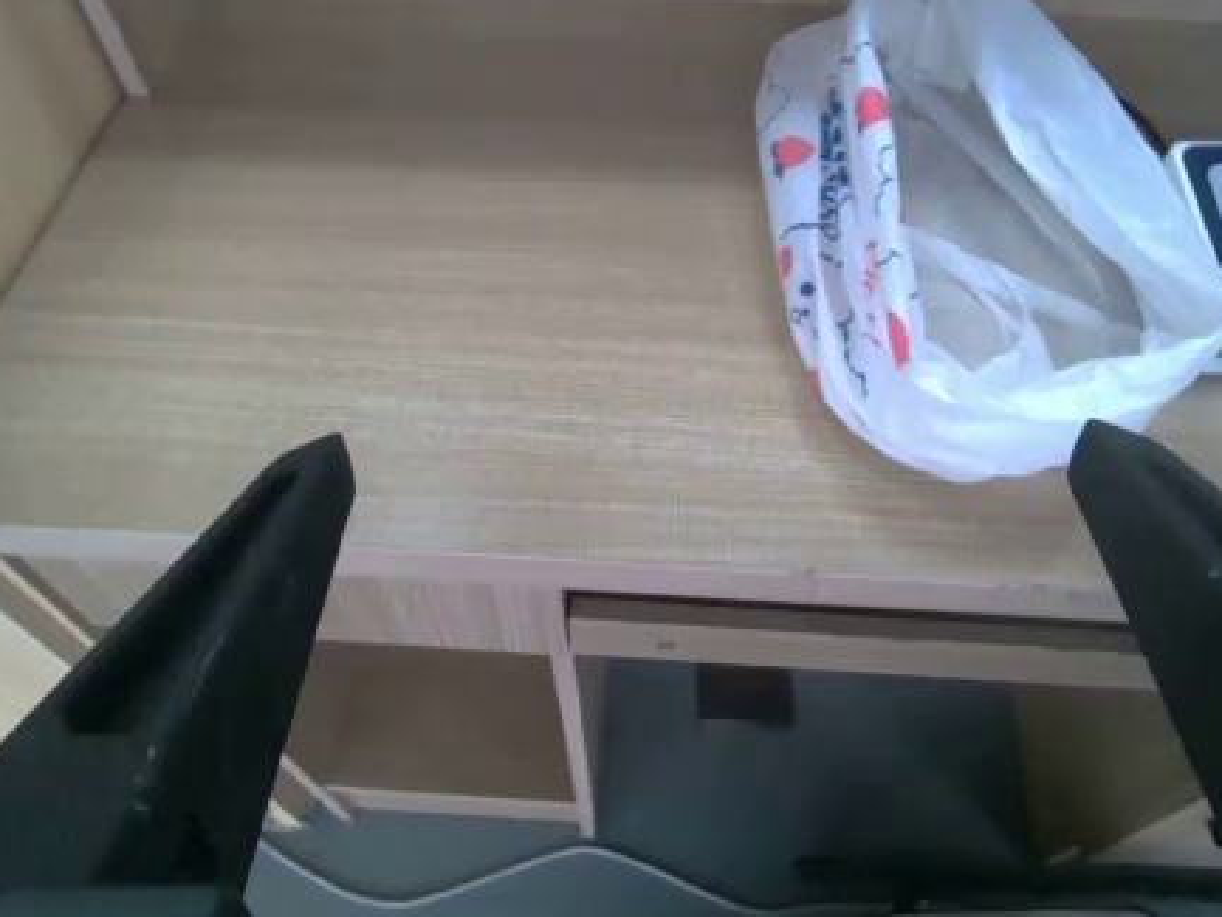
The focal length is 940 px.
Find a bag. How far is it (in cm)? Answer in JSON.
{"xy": [1011, 300], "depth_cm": 48.7}
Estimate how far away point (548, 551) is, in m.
0.406
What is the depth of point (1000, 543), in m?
0.415
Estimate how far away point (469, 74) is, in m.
0.592
